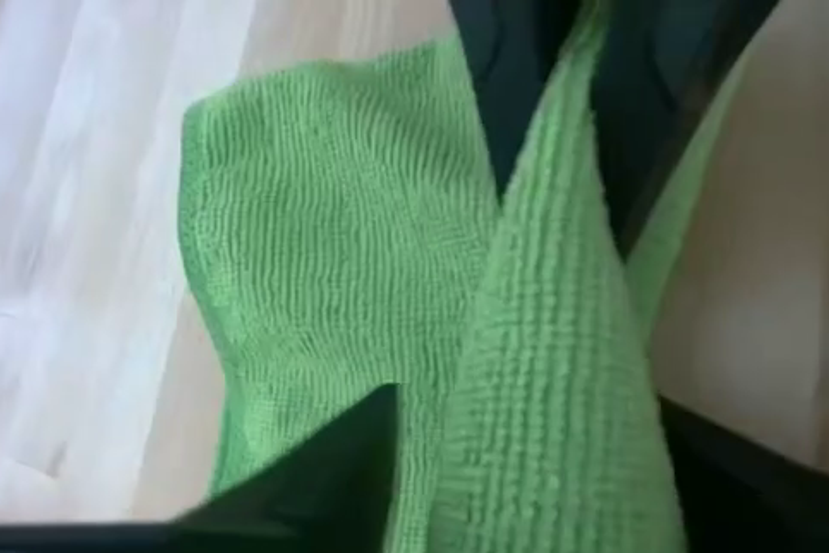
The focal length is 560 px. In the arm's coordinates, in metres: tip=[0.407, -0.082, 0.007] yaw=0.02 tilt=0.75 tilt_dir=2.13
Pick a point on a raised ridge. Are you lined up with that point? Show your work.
Raised ridge: at (558, 464)
Spot straight below the gripper: (536, 418)
Gap right in the image ≈ 0.020 m
Gap up in the image ≈ -0.010 m
Image right, in the arm's axes = (cos(yaw), sin(yaw)) = (cos(0.02), sin(0.02)) = (1.000, 0.020)
Image up, in the arm's axes = (-sin(yaw), cos(yaw)) = (-0.020, 1.000)
Move = gap right × image right + gap up × image up = 0.020 × (1.000, 0.020) + (-0.010) × (-0.020, 1.000) = (0.020, -0.010) m
Goal = tip + move = (0.407, -0.082) + (0.020, -0.010) = (0.427, -0.092) m
Distance to move = √(0.020² + (-0.010)²) = 0.022 m
Lined up (within 0.02 m)? 0.022 ≥ 0.02, so no
